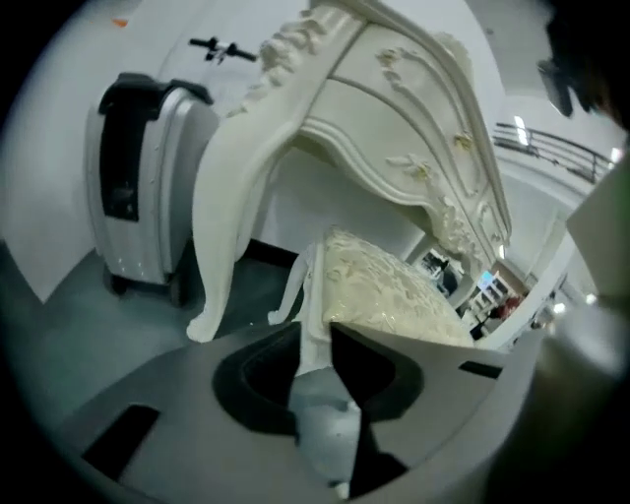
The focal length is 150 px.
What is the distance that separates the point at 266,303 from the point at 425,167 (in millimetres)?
608

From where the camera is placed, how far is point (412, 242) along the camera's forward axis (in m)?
0.824

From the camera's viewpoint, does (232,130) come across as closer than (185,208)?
Yes

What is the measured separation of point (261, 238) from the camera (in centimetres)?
67.3

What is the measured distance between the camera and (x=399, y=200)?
0.188 meters

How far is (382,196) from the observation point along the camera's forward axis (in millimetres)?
180

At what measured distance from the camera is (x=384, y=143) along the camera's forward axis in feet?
0.464

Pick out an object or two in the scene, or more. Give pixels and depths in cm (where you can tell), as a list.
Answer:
- curved table leg (221,226): 16.8 cm
- grey suitcase (148,187)

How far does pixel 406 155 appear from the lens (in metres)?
0.150

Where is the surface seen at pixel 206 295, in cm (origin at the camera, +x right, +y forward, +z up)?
(-22.6, 25.8, -9.4)

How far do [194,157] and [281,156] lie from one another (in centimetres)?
27.0

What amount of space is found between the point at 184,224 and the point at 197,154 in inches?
7.21

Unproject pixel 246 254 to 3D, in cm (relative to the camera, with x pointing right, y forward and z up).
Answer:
(-33.6, 68.0, -2.2)

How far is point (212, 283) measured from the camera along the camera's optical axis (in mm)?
225

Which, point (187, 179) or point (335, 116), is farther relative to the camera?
point (187, 179)

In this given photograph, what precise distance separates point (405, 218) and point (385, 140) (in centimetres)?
69.1

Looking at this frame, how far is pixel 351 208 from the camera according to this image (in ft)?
2.112

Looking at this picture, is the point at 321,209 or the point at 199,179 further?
the point at 321,209
